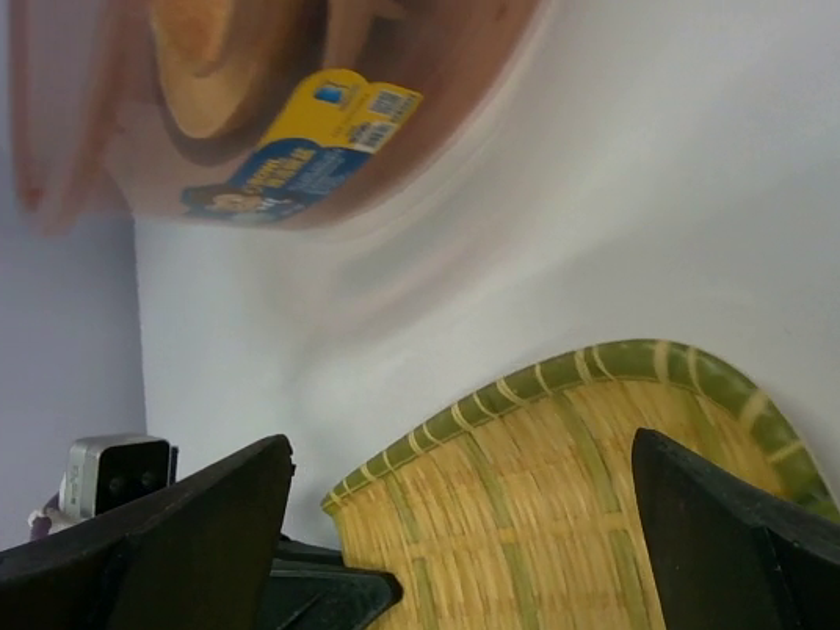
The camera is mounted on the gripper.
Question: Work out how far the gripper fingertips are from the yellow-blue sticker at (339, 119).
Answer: 16.5 centimeters

